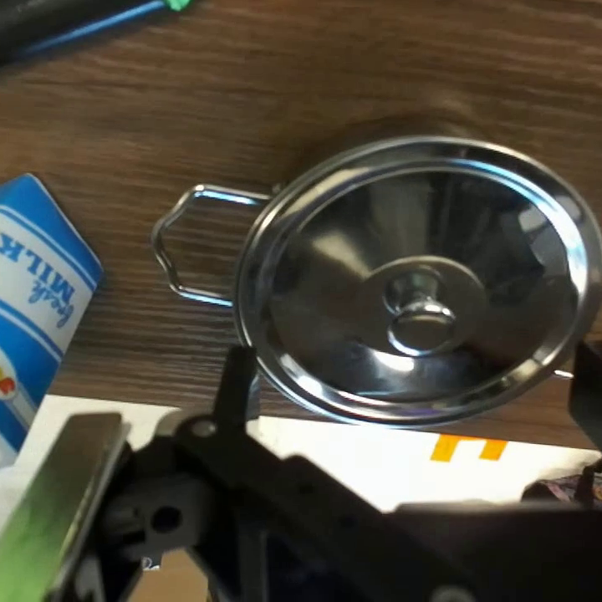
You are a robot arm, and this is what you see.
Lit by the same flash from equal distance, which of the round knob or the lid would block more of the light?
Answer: the lid
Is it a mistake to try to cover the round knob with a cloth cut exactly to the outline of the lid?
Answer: no
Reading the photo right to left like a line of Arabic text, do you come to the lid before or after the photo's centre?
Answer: before
